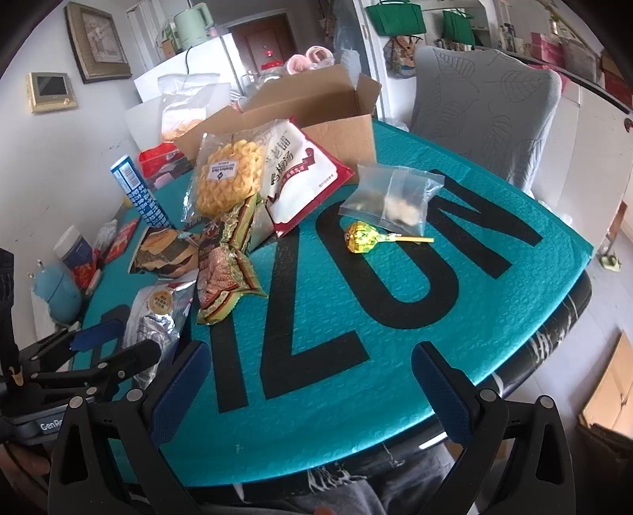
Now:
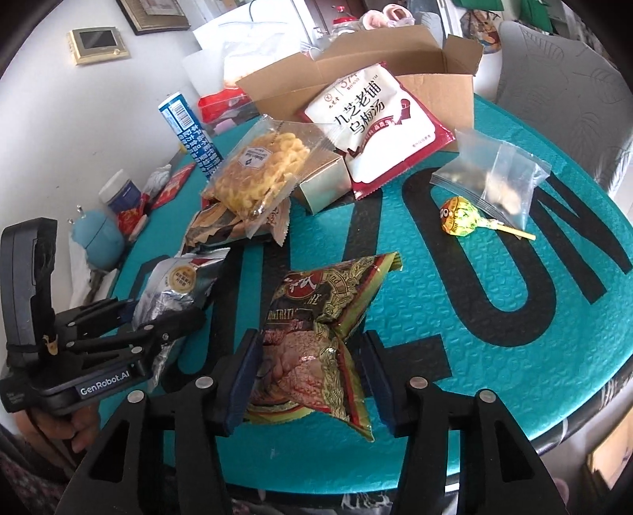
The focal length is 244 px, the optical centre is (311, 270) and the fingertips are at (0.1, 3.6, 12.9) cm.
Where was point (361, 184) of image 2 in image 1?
[281, 225]
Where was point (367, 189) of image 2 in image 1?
[286, 228]
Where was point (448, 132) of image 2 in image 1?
[348, 169]
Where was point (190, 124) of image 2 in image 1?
[137, 184]
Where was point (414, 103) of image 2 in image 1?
[317, 150]
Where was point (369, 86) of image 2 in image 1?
[281, 140]
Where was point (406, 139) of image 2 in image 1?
[313, 181]
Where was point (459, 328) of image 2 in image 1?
[370, 322]
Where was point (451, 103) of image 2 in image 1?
[353, 143]
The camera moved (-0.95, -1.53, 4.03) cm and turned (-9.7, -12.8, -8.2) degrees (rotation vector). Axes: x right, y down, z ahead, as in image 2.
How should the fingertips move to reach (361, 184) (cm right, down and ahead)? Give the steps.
Match in image 1: (281, 225)
Lens distortion: too large to triangulate
Depth by eye ≈ 19.6 cm
Right of the camera ≈ 4.2 cm
Down from the camera ≈ -7.3 cm
From the fingertips = (right, down, depth) − fingertips = (4.2, -7.3, 19.6) − (0.1, 3.6, 12.9) = (4.1, -10.9, 6.7) cm
Between the fingers? no
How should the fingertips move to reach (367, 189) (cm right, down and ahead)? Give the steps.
Match in image 1: (286, 228)
Lens distortion: too large to triangulate
Depth by eye ≈ 19.6 cm
Right of the camera ≈ 4.7 cm
Down from the camera ≈ -6.9 cm
From the fingertips = (right, down, depth) − fingertips = (4.7, -6.9, 19.6) − (0.1, 3.6, 12.9) = (4.6, -10.5, 6.7) cm
Between the fingers? no
